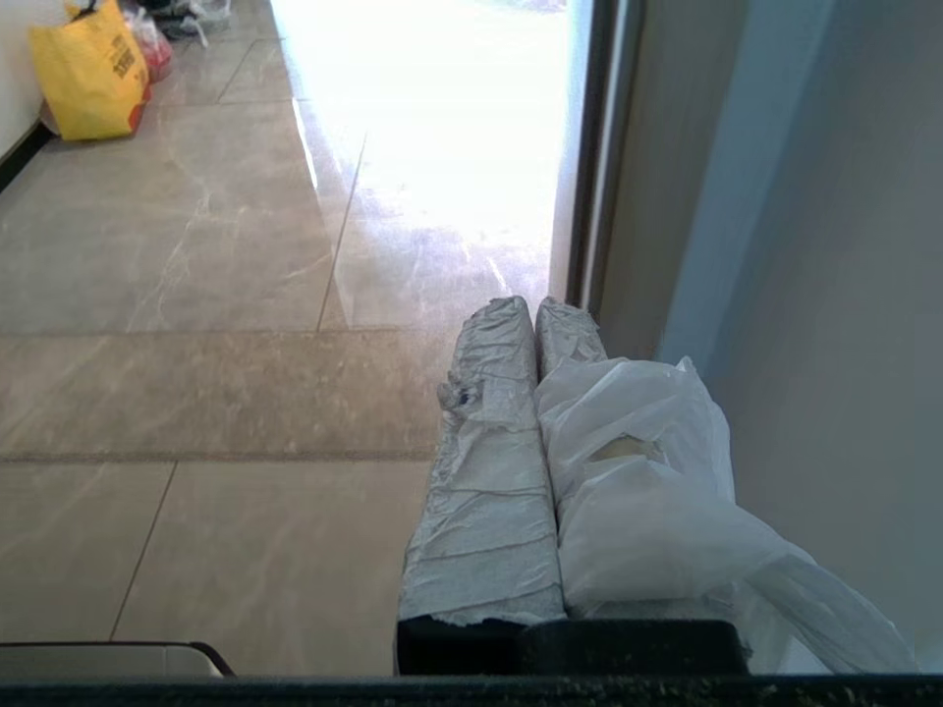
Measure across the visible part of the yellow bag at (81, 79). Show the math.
Real size ~ 24.4 cm
Edges: (43, 94), (141, 57)
Size in the image = sqrt((141 - 43)**2 + (94 - 57)**2) = 105 px
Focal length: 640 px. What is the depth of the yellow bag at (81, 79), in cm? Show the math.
Distance = focal length * real size / size in the image = 640 * 24.4 / 105 = 148.7 cm
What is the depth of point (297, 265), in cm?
117.6
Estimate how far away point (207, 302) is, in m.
1.114
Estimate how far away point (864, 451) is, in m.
0.441
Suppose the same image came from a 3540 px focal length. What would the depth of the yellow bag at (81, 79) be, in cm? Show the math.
Distance = focal length * real size / size in the image = 3540 * 24.4 / 105 = 822.6 cm
